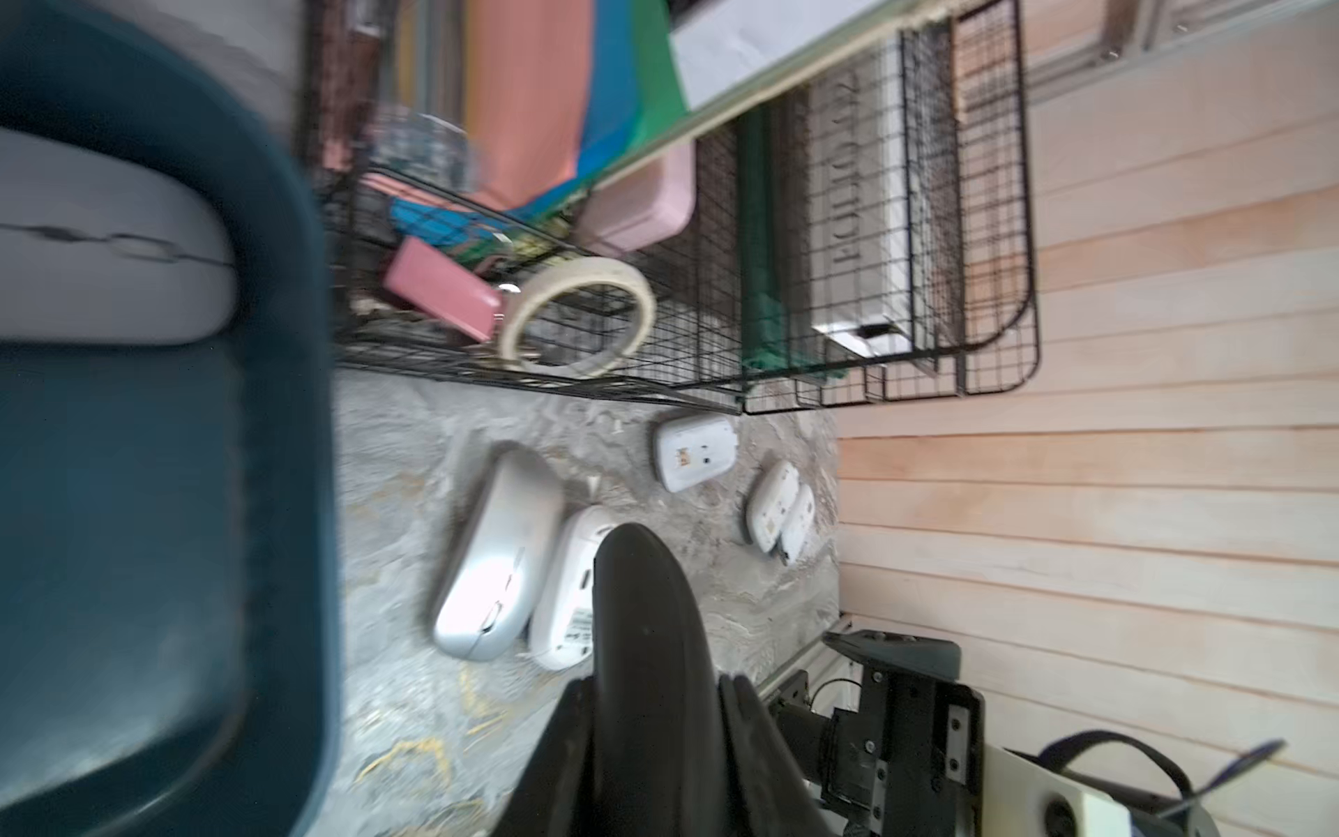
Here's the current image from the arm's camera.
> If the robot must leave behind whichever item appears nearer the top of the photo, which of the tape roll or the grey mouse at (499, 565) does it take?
the grey mouse
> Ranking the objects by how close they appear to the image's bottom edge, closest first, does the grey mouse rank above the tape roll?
yes
